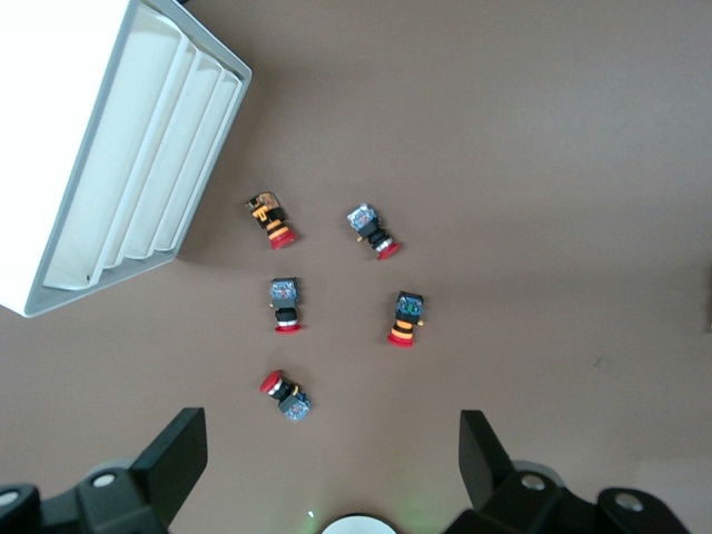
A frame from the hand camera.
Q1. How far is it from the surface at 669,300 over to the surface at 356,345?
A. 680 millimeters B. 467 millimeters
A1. B

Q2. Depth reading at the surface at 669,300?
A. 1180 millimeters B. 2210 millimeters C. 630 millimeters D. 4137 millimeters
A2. C

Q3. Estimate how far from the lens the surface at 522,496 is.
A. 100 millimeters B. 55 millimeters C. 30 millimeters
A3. A

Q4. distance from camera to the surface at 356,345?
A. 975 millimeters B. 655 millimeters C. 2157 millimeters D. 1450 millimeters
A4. B

